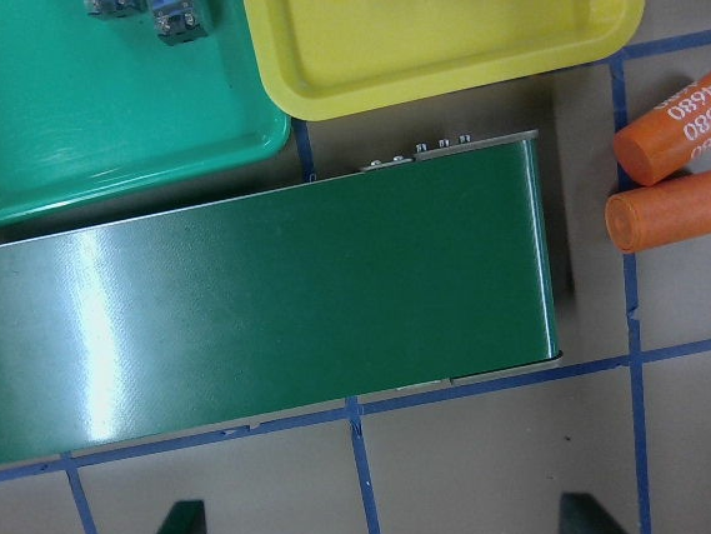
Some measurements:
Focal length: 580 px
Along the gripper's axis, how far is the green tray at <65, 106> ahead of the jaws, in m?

~0.279 m

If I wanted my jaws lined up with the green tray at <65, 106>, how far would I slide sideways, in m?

left by 0.209 m

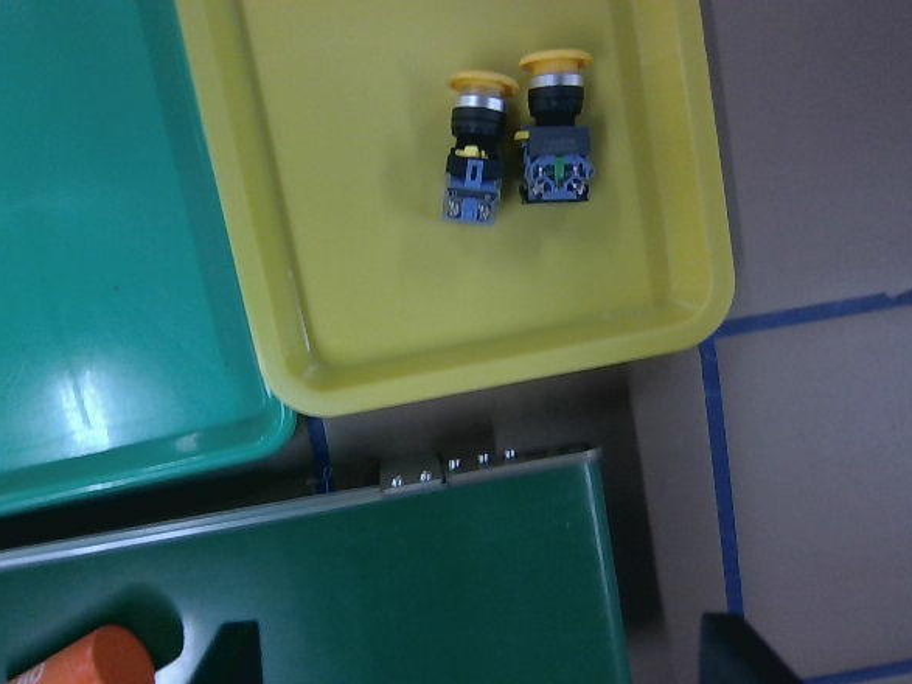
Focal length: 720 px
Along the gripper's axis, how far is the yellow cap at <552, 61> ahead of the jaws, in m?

~0.234 m

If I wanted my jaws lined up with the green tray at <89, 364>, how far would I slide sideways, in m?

left by 0.205 m

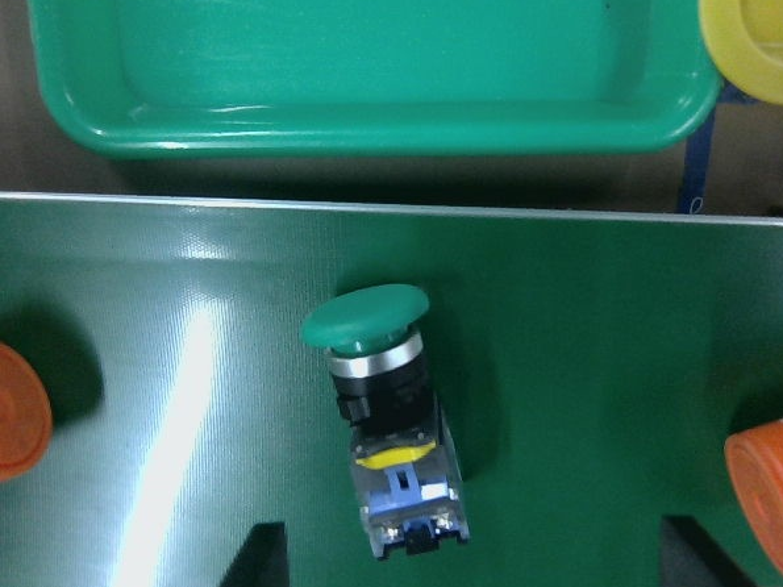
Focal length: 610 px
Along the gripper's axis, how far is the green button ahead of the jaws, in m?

~0.021 m

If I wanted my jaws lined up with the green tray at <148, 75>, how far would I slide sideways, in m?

left by 0.122 m

